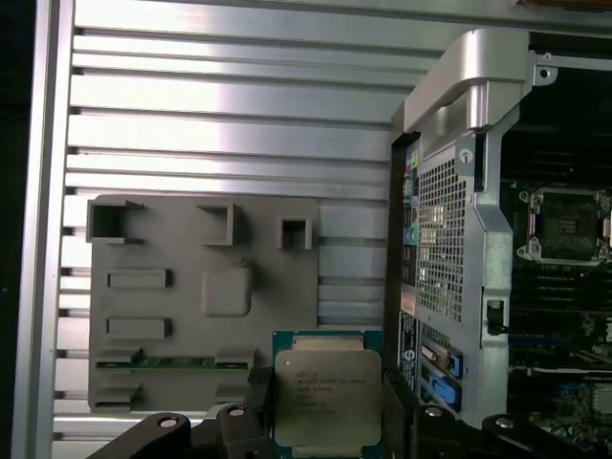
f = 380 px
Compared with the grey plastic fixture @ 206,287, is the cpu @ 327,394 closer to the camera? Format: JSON {"estimate": true}
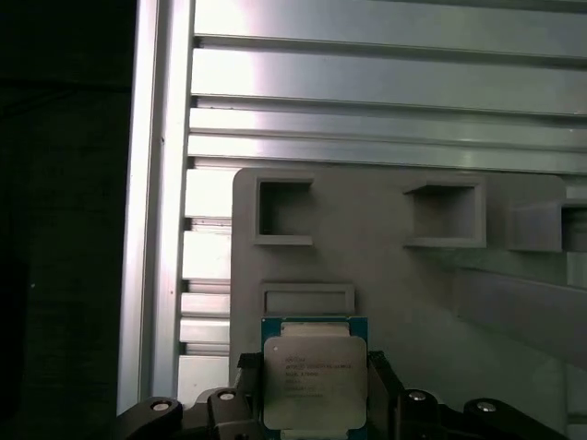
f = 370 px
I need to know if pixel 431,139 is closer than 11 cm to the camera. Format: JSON {"estimate": false}
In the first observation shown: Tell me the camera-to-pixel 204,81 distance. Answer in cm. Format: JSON {"estimate_cm": 38.0}
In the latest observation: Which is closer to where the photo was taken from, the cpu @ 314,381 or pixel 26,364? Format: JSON {"estimate": "cpu @ 314,381"}
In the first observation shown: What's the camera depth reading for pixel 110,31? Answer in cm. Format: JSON {"estimate_cm": 37.6}
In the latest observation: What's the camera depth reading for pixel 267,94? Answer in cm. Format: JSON {"estimate_cm": 24.1}
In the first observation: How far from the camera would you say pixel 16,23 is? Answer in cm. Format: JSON {"estimate_cm": 116.9}
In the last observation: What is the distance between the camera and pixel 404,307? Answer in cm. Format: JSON {"estimate_cm": 23.2}
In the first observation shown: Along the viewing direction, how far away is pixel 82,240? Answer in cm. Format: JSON {"estimate_cm": 37.0}
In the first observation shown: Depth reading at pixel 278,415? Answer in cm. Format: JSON {"estimate_cm": 14.9}
